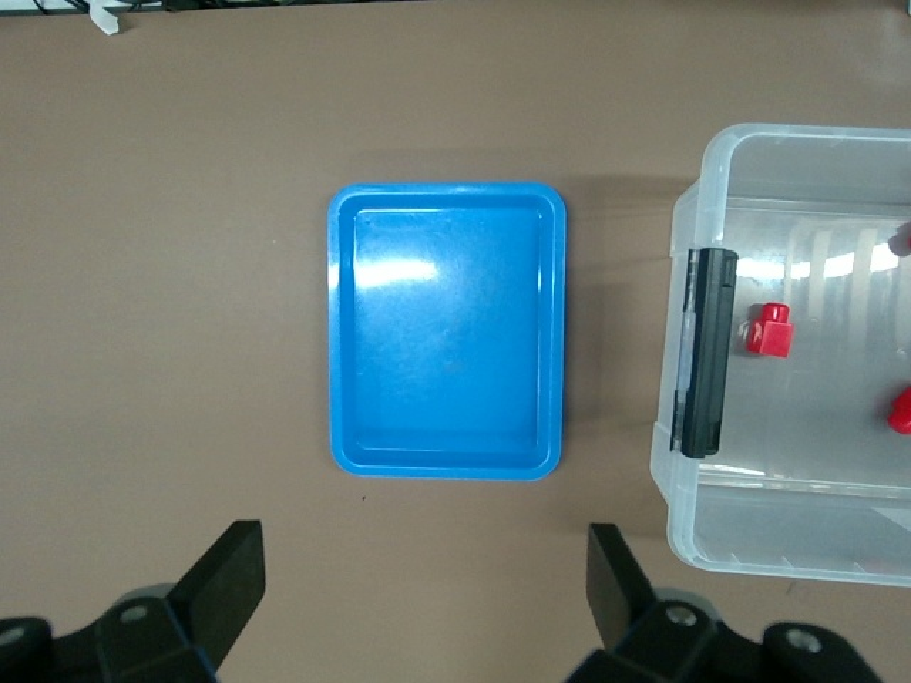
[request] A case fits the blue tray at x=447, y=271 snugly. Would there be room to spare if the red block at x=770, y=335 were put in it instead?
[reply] yes
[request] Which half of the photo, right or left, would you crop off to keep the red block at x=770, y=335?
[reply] left
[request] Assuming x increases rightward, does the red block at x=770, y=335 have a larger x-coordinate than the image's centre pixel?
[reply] yes
